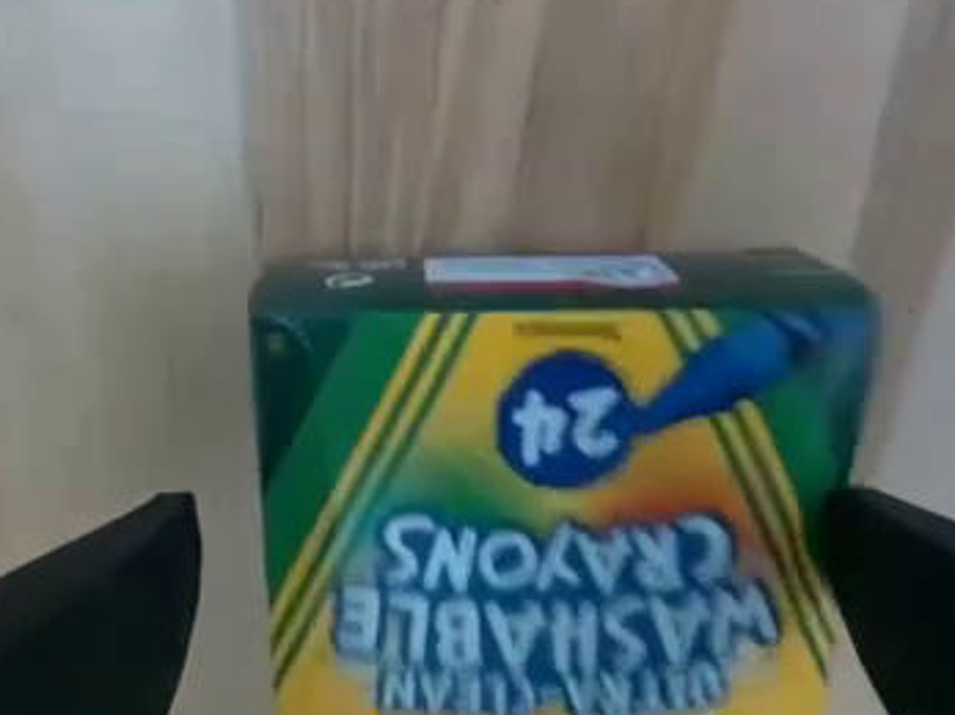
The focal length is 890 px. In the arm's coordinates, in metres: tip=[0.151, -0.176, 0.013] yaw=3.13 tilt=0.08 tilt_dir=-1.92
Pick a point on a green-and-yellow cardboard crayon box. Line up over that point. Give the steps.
Green-and-yellow cardboard crayon box: pixel (562, 534)
Going straight down, the gripper lands at: (514, 532)
Error right in the image ≈ 0.006 m
Error up in the image ≈ 0.001 m
Image right, in the arm's axes = (cos(yaw), sin(yaw)) = (cos(3.13), sin(3.13)) = (-1.000, 0.012)
Image up, in the arm's axes = (-sin(yaw), cos(yaw)) = (-0.012, -1.000)
Move = error right × image right + error up × image up = 0.006 × (-1.000, 0.012) + 0.001 × (-0.012, -1.000) = (-0.006, -0.001) m
Target = tip + move = (0.151, -0.176) + (-0.006, -0.001) = (0.145, -0.177) m
Distance to move = √((-0.006)² + (-0.001)²) = 0.006 m
Lined up to begin with (within 0.02 m)? 0.006 < 0.02, so yes
